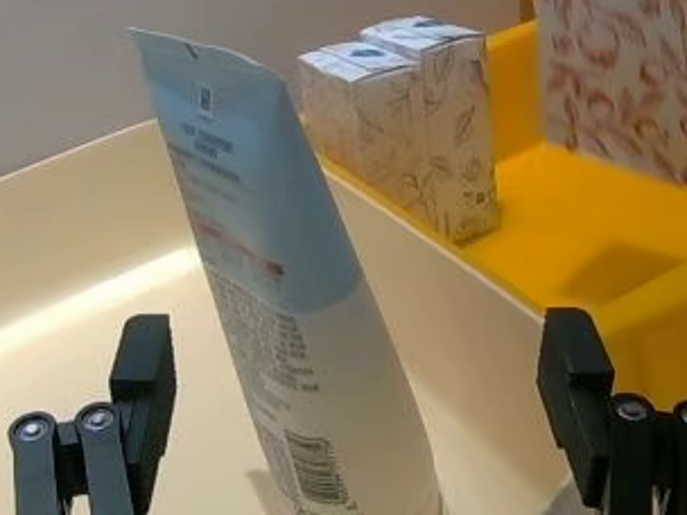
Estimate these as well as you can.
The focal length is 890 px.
| closer to viewer the surface at column 77, row 68 vs the surface at column 624, row 385 | the surface at column 624, row 385 |
| closer to viewer the surface at column 398, row 479 vs the surface at column 613, row 439 | the surface at column 613, row 439 |
| closer to viewer the surface at column 87, row 95 vs the surface at column 335, row 353 | the surface at column 335, row 353 |
| the surface at column 629, row 217 depth value | 42.0cm |
| distance from the surface at column 398, row 479 to the surface at column 613, row 439 | 10.8cm |
